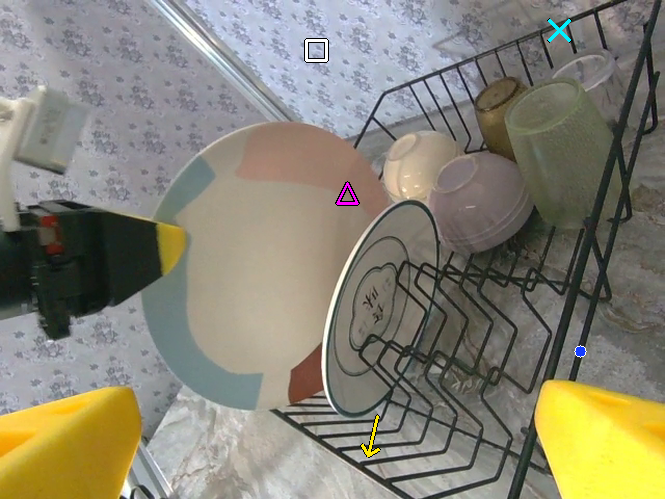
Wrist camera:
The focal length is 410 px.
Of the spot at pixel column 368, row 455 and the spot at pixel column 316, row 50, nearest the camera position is the spot at pixel column 368, row 455.
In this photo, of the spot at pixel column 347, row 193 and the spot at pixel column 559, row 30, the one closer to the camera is the spot at pixel column 347, row 193.
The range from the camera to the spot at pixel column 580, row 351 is 27.0 cm.
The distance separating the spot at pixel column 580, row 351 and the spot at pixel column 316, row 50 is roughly 66.8 cm.
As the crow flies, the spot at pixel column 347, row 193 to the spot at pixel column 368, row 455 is 26.2 cm.
